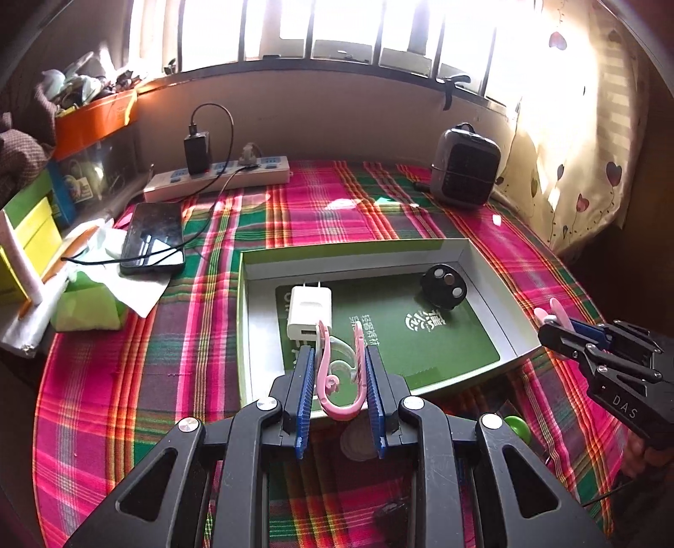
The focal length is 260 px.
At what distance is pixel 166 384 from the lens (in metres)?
0.156

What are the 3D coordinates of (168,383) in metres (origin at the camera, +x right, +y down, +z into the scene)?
(-0.127, 0.073, 0.156)

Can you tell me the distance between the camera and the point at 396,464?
13.7 cm

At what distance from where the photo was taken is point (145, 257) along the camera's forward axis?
211 mm

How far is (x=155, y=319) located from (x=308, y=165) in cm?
39.0

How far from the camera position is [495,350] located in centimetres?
20.3

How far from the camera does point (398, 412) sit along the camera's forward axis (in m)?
0.074

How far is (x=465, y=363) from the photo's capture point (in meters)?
0.192

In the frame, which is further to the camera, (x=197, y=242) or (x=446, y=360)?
(x=197, y=242)

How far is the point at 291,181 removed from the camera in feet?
1.320

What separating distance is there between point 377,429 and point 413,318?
0.161 m

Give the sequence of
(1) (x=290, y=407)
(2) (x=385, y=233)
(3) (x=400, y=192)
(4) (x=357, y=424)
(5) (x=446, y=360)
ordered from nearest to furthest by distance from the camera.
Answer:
(1) (x=290, y=407), (4) (x=357, y=424), (5) (x=446, y=360), (2) (x=385, y=233), (3) (x=400, y=192)

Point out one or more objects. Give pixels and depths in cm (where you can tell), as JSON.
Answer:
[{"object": "white charger plug", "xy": [309, 310], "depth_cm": 19.2}, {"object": "open box", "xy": [354, 245], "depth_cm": 23.5}, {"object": "pink U-shaped clip", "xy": [337, 404]}, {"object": "phone", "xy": [154, 238], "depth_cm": 23.9}, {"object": "power strip", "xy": [218, 176], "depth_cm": 34.8}]

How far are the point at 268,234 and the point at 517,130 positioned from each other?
625mm

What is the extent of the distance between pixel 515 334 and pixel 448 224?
0.206 m

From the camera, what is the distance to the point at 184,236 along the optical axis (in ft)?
0.905

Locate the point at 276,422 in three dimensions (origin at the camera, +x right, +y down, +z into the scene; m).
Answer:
(-0.019, 0.043, 0.072)

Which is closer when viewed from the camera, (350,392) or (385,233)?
(350,392)
